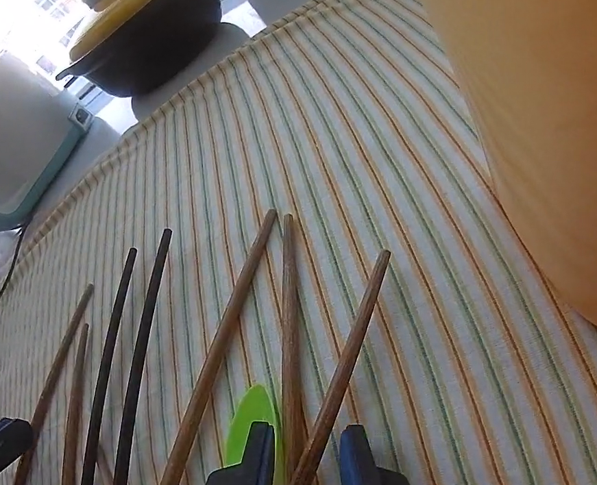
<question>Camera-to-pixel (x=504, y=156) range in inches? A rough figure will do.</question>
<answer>~4 in</answer>
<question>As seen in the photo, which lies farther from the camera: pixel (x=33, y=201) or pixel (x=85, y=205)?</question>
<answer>pixel (x=33, y=201)</answer>
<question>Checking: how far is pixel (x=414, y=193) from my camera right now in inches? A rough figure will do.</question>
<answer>~6 in</answer>
